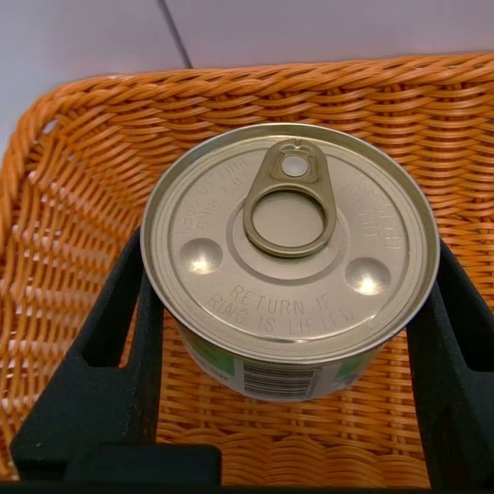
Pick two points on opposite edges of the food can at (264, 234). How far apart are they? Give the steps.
Real size ≈ 6.4 cm
Edges: (180, 158), (384, 342)
Apparent size = √((384 - 180)² + (342 - 158)²) = 275 px
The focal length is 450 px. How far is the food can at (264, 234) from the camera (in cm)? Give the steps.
Distance from the camera = focal length × real size / apparent size = 450 × 6.4 / 275 = 10.5 cm
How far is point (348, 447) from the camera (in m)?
0.208
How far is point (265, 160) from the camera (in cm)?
10.8
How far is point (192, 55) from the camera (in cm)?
19.7
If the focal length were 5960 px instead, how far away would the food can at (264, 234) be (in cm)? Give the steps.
Distance from the camera = focal length × real size / apparent size = 5960 × 6.4 / 275 = 138.7 cm
